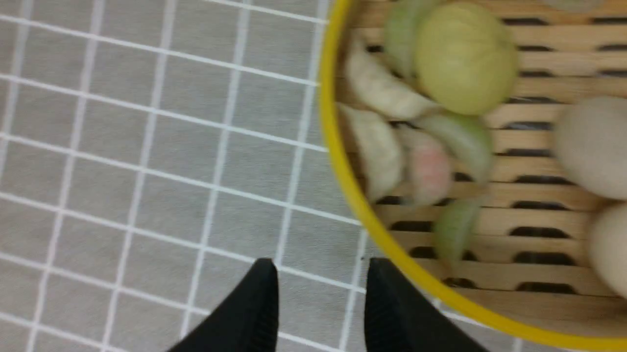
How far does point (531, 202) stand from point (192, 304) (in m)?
0.197

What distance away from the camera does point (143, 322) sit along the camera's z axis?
0.881ft

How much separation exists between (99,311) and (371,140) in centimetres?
19.6

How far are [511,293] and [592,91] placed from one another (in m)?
0.109

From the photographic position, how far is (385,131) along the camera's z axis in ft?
0.714

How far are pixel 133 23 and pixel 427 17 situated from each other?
0.593ft

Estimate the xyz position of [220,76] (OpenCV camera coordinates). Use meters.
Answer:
(-0.058, -0.064, 0.270)

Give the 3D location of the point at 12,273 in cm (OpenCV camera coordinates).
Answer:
(-19.2, 5.8, 28.1)

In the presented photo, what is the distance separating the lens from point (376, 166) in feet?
0.718

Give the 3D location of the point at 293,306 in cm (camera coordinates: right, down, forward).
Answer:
(-1.3, 7.3, 25.8)

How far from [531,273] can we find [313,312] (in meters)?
0.118

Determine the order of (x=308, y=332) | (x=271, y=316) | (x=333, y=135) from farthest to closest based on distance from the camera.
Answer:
(x=308, y=332)
(x=333, y=135)
(x=271, y=316)

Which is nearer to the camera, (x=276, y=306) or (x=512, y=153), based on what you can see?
(x=276, y=306)

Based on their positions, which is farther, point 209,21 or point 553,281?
point 209,21

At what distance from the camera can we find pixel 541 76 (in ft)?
0.746

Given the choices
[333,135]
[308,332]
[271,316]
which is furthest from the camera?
[308,332]

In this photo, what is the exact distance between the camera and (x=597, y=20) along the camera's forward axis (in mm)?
226

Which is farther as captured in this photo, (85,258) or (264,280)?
(85,258)

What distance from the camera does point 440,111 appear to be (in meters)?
0.217

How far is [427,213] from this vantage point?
227 mm

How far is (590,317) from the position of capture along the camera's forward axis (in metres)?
0.210

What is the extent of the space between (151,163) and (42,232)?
0.083m

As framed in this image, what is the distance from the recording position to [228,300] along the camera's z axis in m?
0.092
